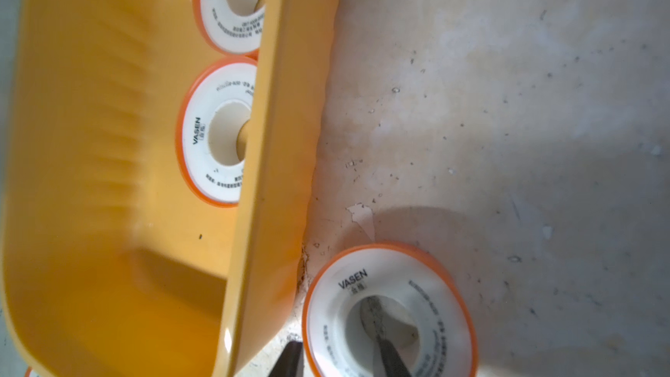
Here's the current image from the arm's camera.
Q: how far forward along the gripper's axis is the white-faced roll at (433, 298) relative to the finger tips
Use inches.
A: 0.5
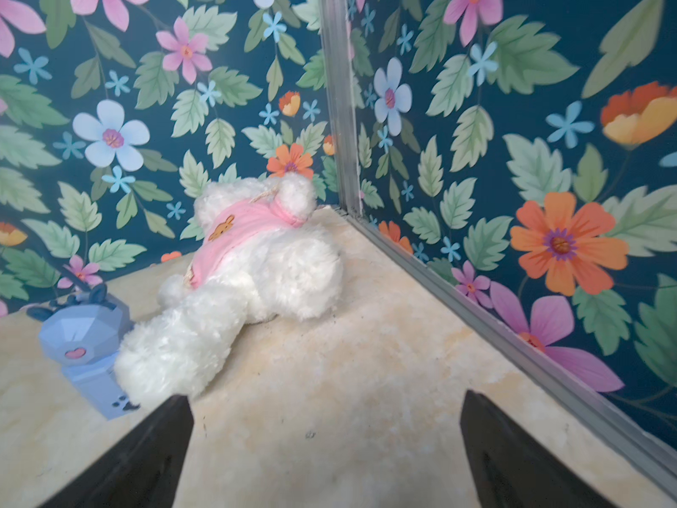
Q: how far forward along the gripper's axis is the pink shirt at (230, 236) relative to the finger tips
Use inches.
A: 8.1
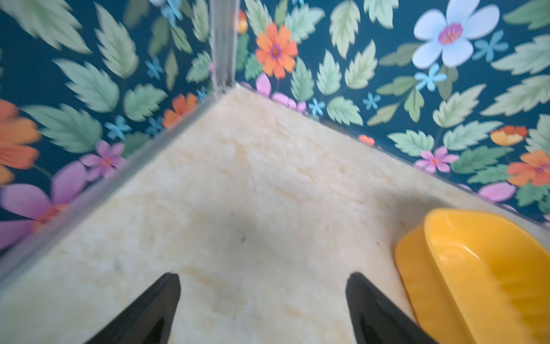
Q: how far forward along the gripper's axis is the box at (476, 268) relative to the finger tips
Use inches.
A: 4.8
